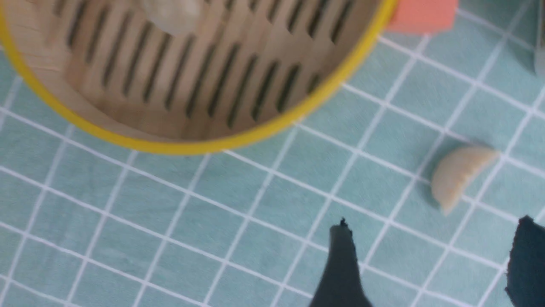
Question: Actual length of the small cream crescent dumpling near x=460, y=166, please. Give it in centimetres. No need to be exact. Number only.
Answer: 5

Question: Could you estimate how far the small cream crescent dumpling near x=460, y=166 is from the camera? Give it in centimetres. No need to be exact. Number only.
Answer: 27

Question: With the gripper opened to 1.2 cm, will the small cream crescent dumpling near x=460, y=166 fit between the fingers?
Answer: Nope

